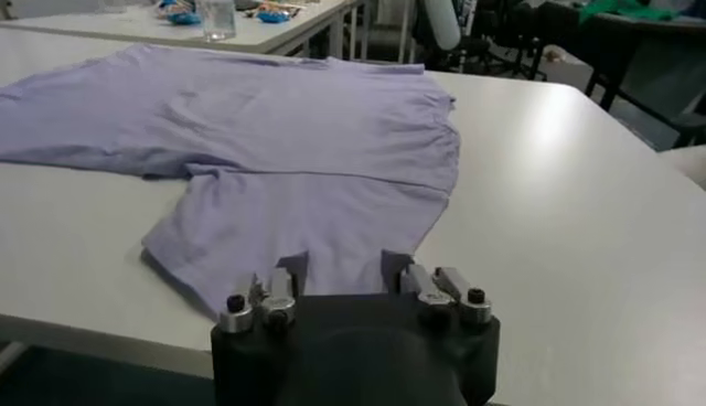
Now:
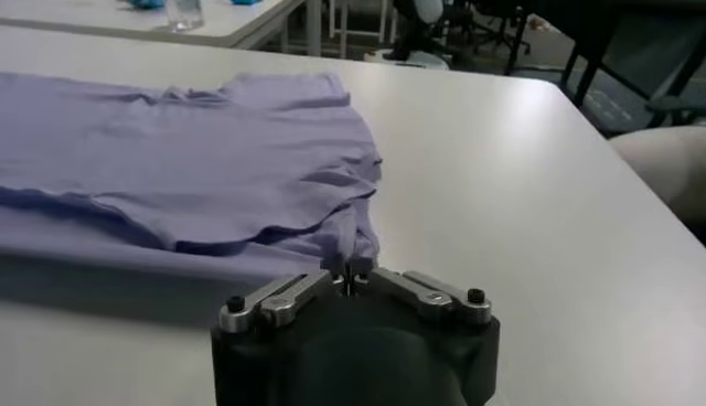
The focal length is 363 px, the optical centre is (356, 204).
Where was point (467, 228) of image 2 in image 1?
[496, 198]
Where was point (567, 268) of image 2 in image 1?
[603, 233]
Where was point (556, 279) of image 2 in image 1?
[592, 241]
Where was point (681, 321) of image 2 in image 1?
out of view
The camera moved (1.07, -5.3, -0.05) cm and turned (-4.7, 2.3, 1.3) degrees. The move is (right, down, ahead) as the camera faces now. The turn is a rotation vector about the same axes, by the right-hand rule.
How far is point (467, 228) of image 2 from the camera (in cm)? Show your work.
Match in image 1: (496, 198)
Lens distortion: small
Without the rotation = (496, 198) rotated by (4.7, -2.3, -1.3) degrees = (480, 165)
Shift in y = 165 - 228 = -63 px
Pixels from centre = 165 - 204 = -39 px
Depth = (focal length * move down - pixels from centre * move ahead) / shift = (363 * (-5.3) - (-39) * (-0.05)) / (-63) = (-1923.9 - 1.95) / (-63) = -1925.85 / (-63) = 30.6 cm
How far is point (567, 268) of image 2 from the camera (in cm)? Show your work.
Match in image 1: (603, 233)
Lens distortion: small
Without the rotation = (603, 233) rotated by (4.7, -2.3, -1.3) degrees = (582, 198)
Shift in y = 198 - 268 = -70 px
Pixels from centre = 198 - 204 = -6 px
Depth = (focal length * move down - pixels from centre * move ahead) / shift = (363 * (-5.3) - (-6) * (-0.05)) / (-70) = (-1923.9 - 0.3) / (-70) = -1924.2 / (-70) = 27.5 cm
